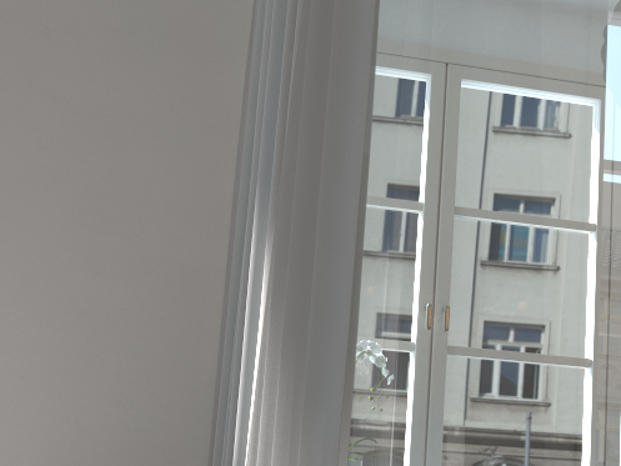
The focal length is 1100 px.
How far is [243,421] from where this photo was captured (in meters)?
1.79

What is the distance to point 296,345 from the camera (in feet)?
3.87

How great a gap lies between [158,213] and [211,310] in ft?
0.97

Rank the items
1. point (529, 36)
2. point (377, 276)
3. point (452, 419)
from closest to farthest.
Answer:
point (529, 36) < point (452, 419) < point (377, 276)

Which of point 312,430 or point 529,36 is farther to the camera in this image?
point 312,430

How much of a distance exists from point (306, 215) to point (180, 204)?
6.00 feet

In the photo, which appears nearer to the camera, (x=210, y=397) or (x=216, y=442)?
(x=216, y=442)

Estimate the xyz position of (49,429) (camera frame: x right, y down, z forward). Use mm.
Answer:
(-659, 498, 2829)

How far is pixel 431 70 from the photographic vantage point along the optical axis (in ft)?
4.11

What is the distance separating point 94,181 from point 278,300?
188cm

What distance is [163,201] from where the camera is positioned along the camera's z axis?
3.01 meters

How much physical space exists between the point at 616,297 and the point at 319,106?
648 millimetres

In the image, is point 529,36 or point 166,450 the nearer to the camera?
point 529,36

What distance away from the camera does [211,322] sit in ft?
9.68

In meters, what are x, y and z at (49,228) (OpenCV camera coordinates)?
(-0.67, -0.01, 2.95)

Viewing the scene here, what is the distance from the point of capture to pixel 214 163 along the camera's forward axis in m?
3.06

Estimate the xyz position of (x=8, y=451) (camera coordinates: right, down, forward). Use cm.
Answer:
(-75, 55, 280)

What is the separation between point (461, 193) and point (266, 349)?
0.94 feet

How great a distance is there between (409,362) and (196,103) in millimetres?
1998

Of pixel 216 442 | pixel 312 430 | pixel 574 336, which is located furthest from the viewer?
pixel 216 442

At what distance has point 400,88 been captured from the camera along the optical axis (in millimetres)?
1428

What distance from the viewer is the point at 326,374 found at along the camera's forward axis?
1161 millimetres

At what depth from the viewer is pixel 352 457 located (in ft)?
4.83
